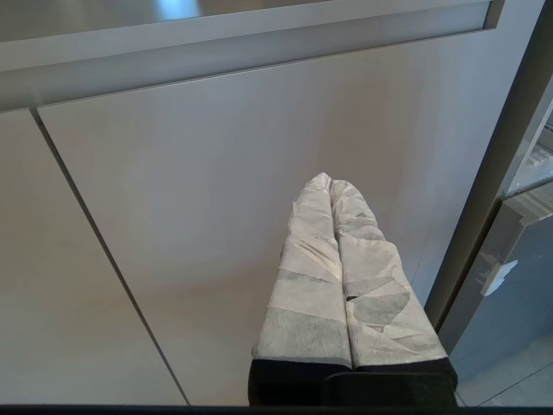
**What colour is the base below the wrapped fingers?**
Black

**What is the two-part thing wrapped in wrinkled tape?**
It is a pair of gripper fingers.

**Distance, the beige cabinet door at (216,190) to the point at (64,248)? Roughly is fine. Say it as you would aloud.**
Fifteen centimetres.

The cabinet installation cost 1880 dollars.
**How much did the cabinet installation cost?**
The cabinet installation cost 1880 dollars.

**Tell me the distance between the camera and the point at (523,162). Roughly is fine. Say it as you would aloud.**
Fifty-five centimetres.

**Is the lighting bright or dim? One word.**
Dim

